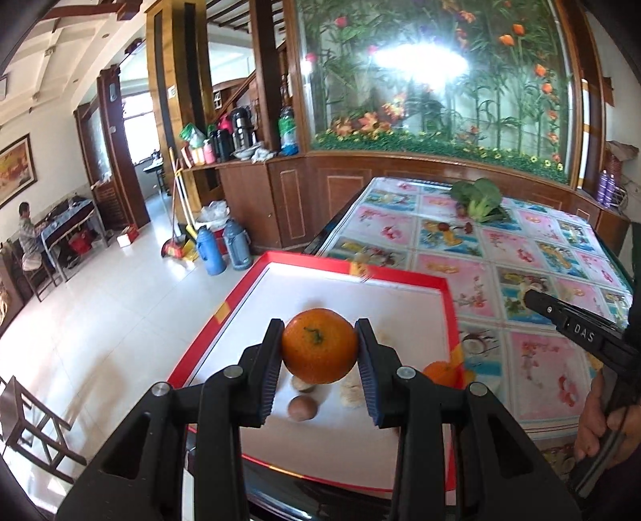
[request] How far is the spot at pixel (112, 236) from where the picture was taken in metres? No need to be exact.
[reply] 2.7 m
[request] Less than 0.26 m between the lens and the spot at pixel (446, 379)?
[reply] yep
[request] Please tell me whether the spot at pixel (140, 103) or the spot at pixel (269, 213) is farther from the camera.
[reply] the spot at pixel (140, 103)
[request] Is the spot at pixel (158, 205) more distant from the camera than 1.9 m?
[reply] yep
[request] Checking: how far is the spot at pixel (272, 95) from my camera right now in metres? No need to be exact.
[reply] 1.3 m
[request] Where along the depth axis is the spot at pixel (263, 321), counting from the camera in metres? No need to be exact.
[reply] 0.3 m
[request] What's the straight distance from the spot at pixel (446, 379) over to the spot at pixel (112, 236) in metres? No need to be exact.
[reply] 4.0 m
